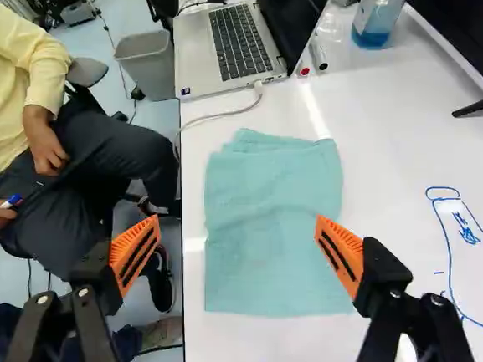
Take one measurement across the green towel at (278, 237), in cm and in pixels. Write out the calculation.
Actual size ≈ 23.7 cm
Edges: (278, 137), (278, 316)
Size in the image = 316 − 137 = 179 px
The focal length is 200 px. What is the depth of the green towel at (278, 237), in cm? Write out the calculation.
Depth = focal length × actual size ÷ size in the image = 200 × 23.7 ÷ 179 = 26.5 cm
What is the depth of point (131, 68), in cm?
126.2
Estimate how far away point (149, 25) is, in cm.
206.0
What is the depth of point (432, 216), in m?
0.248
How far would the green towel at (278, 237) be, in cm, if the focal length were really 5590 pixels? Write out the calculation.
Depth = focal length × actual size ÷ size in the image = 5590 × 23.7 ÷ 179 = 740.1 cm
